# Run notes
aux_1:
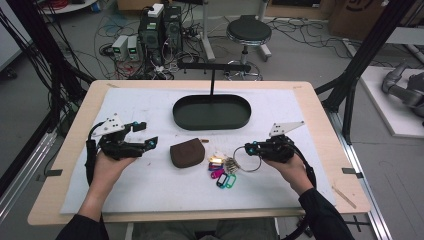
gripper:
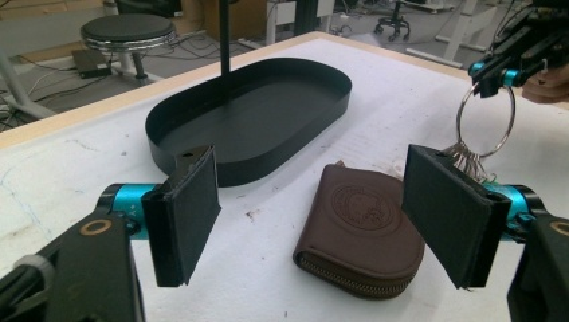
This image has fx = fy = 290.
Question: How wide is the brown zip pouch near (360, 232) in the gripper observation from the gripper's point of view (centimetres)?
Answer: 8.3 centimeters

